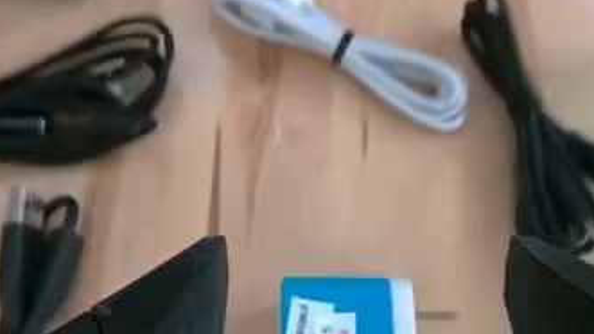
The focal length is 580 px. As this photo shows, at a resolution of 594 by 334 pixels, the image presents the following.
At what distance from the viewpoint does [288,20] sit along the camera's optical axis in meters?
0.224

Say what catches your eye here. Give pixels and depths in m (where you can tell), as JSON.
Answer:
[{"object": "coiled white cable", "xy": [336, 42]}, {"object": "small blue-and-white plug", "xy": [349, 333], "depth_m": 0.162}]

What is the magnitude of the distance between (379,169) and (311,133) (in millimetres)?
29

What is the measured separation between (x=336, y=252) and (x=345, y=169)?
32 millimetres

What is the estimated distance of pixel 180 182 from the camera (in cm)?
21.2

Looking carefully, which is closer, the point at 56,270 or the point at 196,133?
the point at 56,270

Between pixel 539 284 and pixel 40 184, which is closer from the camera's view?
pixel 539 284

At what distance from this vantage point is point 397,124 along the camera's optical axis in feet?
0.748

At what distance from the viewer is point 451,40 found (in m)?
0.247

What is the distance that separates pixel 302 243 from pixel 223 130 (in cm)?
5.3

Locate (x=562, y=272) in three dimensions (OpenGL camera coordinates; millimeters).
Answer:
(40, -16, -86)

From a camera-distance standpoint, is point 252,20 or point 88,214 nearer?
point 88,214

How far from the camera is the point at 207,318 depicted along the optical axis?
8.9cm

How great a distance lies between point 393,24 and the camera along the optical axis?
9.78 inches

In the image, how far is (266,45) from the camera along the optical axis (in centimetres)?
23.9

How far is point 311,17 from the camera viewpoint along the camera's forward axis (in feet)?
0.741

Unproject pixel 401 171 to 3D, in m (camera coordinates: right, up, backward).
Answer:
(0.040, -0.002, -0.220)

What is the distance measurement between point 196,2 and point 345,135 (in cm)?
8.6
